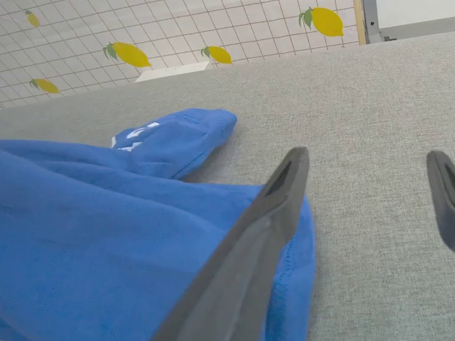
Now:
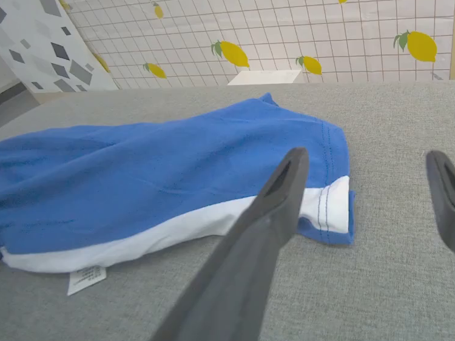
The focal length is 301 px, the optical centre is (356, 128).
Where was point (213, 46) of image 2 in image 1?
[105, 49]
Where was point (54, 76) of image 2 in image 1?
out of view
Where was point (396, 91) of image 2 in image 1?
[277, 67]
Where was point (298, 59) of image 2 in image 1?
[203, 51]
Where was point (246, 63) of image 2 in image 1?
[146, 62]
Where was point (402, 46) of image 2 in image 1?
[308, 23]
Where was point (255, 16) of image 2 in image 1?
[145, 11]
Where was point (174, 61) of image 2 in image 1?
[64, 72]
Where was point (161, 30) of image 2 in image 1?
[40, 40]
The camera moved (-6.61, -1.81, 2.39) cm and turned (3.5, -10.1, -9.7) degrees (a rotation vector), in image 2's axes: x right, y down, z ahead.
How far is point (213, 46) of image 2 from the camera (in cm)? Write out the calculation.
Match in image 1: (105, 49)
Lens distortion: too large to triangulate
Estimated depth ≈ 94.9 cm
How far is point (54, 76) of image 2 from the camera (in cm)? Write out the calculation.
Match in image 1: out of view, so can't triangulate
Estimated depth ≈ 117.2 cm
